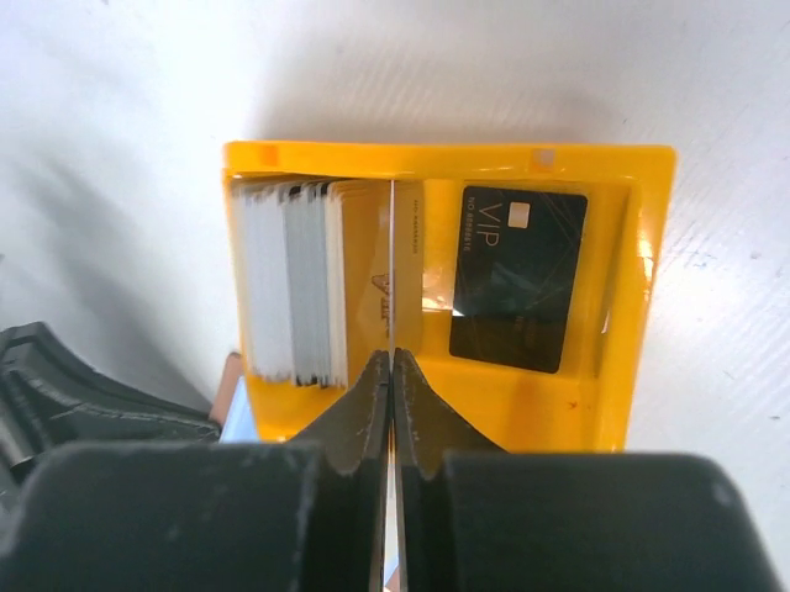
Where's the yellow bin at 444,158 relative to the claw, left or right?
right

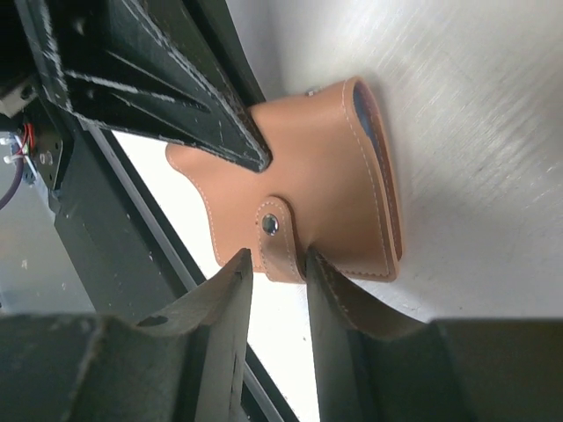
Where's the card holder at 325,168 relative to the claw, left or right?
right

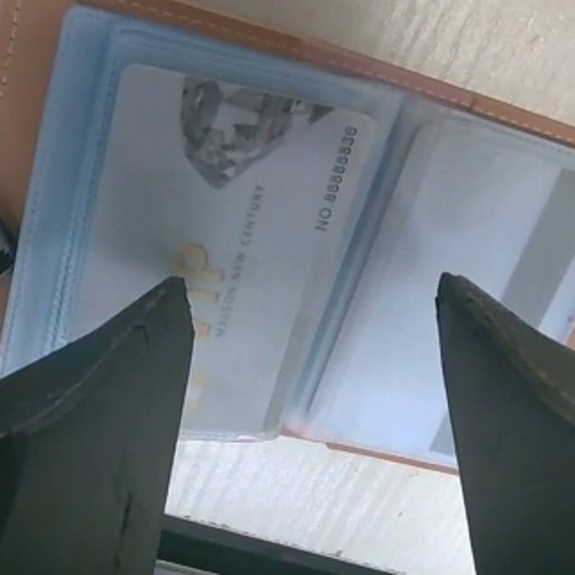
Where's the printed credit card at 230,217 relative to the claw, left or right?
left

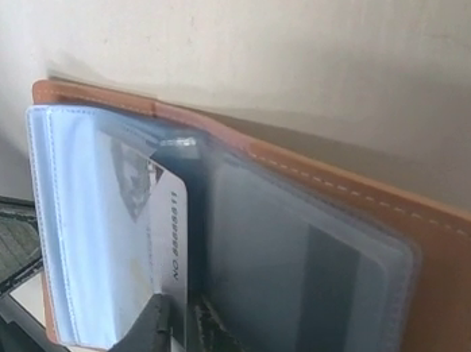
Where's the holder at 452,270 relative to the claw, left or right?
right

